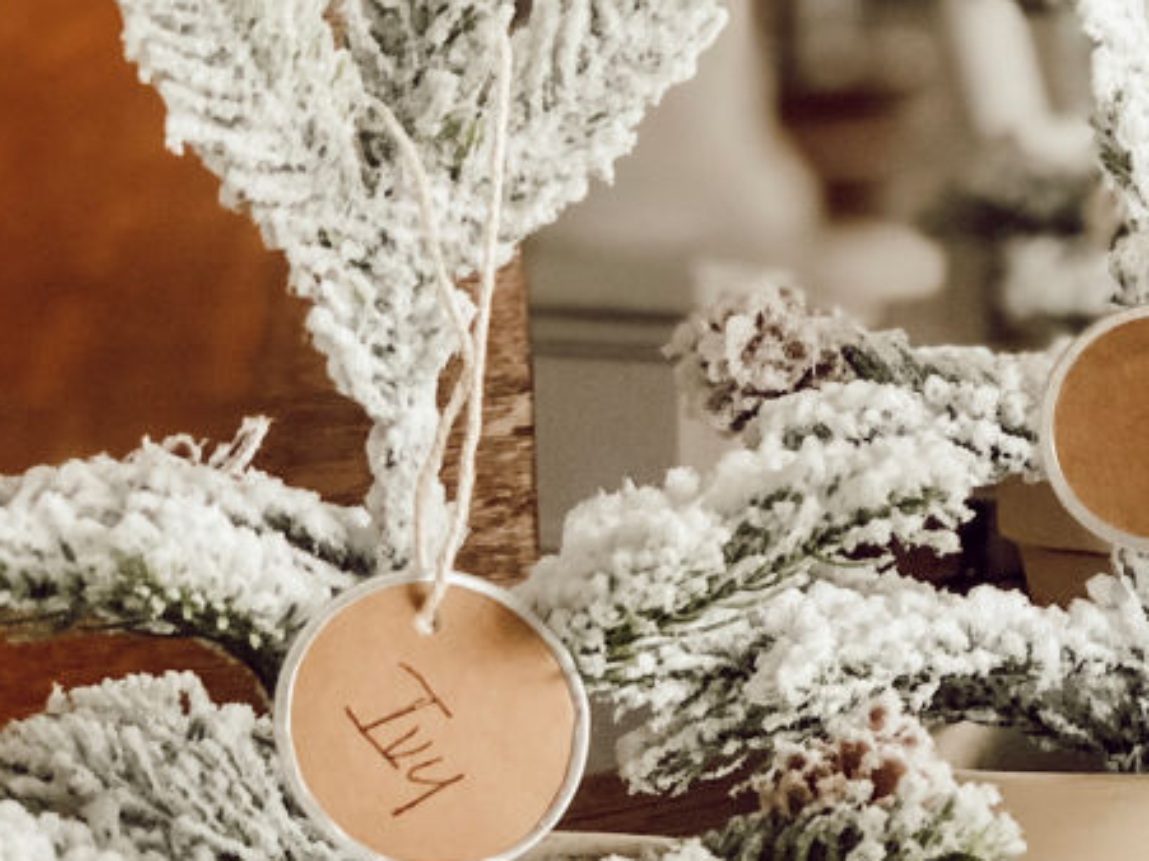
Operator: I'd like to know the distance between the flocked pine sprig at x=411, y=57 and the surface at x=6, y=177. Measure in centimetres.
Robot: Looks like 69.2 cm.
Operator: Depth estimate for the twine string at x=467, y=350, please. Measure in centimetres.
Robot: That's 75.1 cm.
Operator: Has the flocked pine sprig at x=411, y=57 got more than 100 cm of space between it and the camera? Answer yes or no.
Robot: No.
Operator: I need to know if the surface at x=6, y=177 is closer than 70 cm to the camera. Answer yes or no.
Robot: No.
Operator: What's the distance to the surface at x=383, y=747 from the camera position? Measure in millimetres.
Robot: Roughly 714 mm.
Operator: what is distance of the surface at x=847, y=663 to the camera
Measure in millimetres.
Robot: Somewhere near 763 mm.
